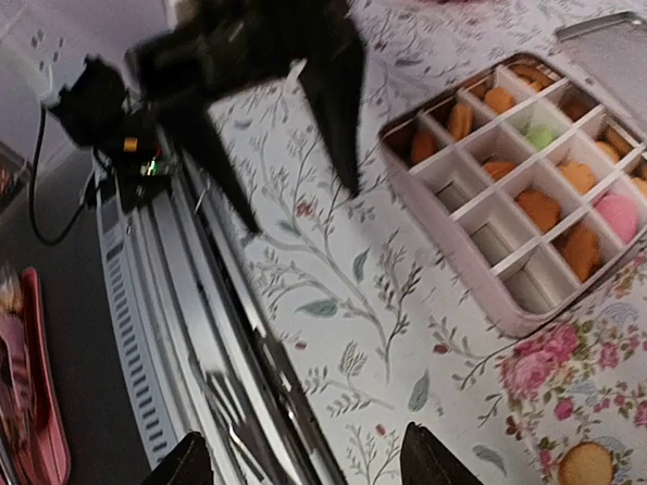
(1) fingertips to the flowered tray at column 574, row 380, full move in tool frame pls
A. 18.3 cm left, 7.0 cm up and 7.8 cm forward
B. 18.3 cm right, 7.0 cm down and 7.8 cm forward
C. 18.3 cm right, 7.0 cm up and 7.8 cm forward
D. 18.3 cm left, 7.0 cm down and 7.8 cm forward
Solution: B.
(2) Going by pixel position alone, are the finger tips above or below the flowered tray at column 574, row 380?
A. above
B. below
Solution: B.
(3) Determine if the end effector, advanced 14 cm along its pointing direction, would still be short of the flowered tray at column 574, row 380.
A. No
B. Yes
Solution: A.
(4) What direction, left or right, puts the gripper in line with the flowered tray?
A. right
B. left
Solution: A.
